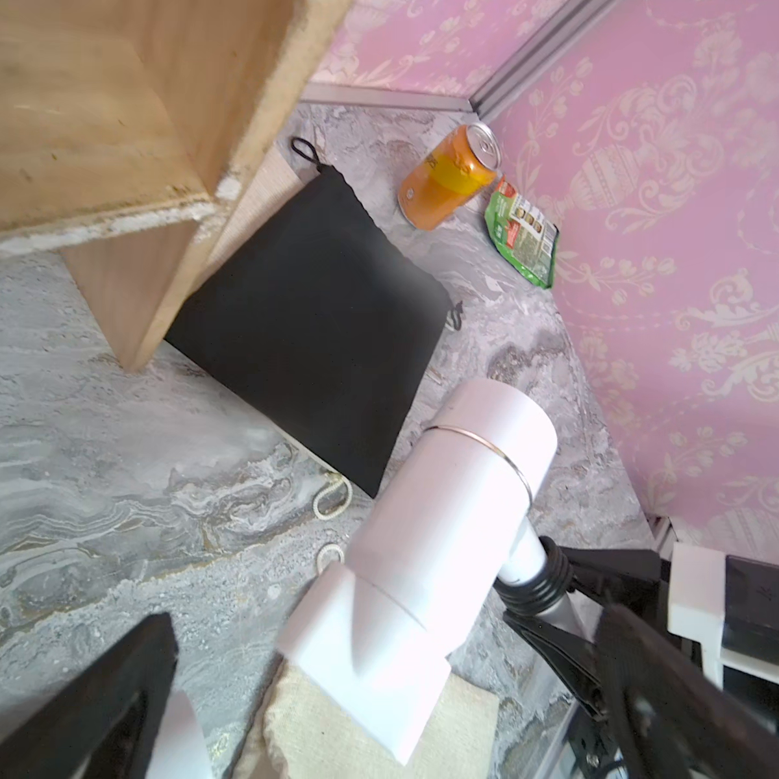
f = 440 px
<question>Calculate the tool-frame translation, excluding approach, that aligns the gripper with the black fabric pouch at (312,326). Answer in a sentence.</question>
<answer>To center the black fabric pouch at (312,326) on the tool axis, the gripper moves 6.7 cm to the left and 4.7 cm down.</answer>
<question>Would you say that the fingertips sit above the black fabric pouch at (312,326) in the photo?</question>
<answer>No.</answer>
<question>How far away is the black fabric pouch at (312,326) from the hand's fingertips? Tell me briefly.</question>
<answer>Around 32.1 cm to the black fabric pouch at (312,326).</answer>
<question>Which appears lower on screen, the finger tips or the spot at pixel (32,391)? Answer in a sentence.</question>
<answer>The finger tips are lower in the photo.</answer>
